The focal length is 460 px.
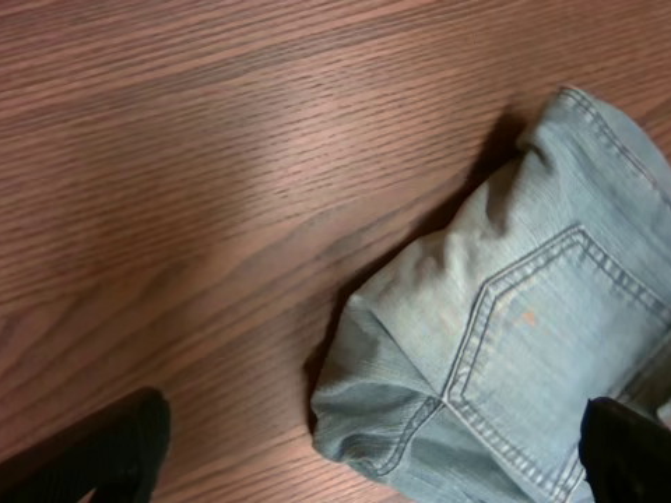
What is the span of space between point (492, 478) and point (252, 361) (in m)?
0.177

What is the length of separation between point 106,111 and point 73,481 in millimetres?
212

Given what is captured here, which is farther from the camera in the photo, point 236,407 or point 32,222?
point 236,407

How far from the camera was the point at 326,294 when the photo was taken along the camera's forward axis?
0.887ft

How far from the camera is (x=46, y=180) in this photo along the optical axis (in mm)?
239

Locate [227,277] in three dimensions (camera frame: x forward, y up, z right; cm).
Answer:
(26.0, -1.4, -6.0)

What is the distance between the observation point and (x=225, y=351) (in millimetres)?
266

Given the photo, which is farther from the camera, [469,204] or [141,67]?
[469,204]

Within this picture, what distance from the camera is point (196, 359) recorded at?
26.3 centimetres

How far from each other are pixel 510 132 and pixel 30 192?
0.266 m

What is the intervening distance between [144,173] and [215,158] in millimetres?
37

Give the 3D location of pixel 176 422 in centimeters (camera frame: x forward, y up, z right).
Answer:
(26.7, -9.8, -9.0)

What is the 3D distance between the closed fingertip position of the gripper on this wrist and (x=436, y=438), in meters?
0.207

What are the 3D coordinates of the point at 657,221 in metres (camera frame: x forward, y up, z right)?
(0.274, 0.020, 0.209)

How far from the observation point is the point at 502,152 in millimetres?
276

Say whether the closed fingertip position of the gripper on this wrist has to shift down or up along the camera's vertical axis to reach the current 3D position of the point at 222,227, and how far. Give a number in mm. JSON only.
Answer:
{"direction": "up", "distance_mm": 47}

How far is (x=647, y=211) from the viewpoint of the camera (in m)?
0.271

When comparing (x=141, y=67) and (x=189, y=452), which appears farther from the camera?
(x=189, y=452)

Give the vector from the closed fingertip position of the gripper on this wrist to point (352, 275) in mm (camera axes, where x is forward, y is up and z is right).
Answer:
(177, 19, 3)

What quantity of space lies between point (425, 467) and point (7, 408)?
0.234m

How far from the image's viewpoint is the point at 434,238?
26.7 centimetres

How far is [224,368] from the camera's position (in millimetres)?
267

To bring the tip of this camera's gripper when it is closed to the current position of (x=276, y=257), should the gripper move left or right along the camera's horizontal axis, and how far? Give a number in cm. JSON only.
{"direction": "left", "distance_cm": 4.1}

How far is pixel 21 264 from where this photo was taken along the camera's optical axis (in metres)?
0.242

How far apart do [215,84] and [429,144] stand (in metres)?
0.123
